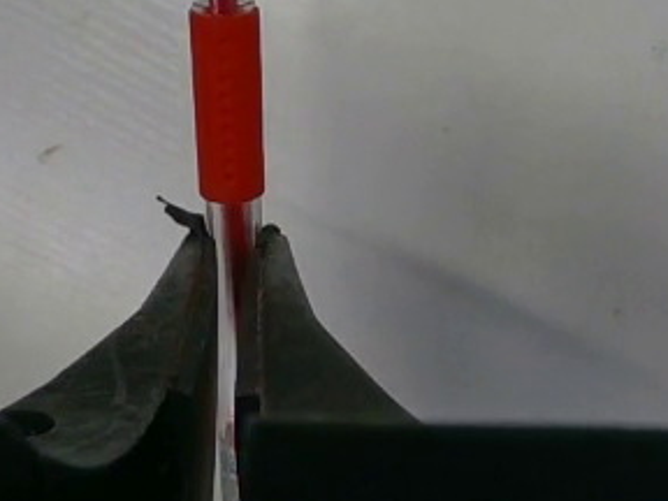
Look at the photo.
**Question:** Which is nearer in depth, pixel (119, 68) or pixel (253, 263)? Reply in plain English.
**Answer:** Pixel (253, 263) is in front.

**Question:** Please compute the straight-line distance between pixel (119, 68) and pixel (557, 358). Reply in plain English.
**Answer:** Looks like 12.9 cm.

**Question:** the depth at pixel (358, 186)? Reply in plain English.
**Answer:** Its depth is about 22.3 cm.

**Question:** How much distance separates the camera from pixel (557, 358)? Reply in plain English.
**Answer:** The camera is 23.0 cm from pixel (557, 358).

